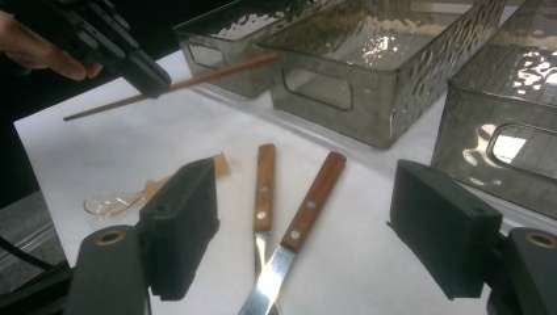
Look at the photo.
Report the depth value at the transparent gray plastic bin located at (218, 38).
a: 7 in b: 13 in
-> b: 13 in
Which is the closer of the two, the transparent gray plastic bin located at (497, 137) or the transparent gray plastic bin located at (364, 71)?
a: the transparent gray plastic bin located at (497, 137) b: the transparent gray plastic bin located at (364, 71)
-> a: the transparent gray plastic bin located at (497, 137)
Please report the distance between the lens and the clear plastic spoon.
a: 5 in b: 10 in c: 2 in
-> b: 10 in
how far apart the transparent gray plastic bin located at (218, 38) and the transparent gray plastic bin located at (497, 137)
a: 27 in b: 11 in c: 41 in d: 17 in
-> b: 11 in
